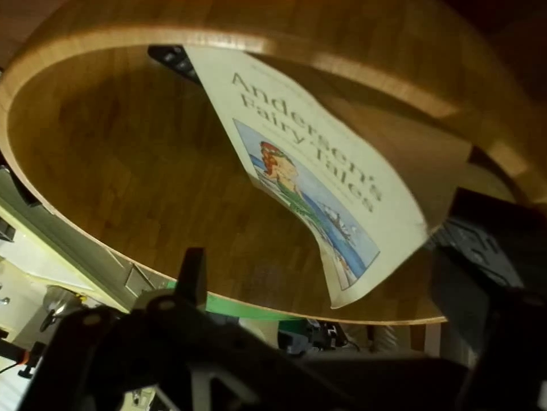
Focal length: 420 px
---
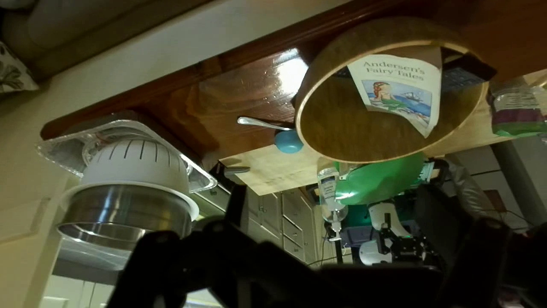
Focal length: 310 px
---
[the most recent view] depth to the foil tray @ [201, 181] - 0.789m
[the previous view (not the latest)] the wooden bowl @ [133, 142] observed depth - 0.316m
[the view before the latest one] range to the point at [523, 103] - 0.143m
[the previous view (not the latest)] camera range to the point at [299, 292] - 0.347m
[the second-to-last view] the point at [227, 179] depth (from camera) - 0.363m
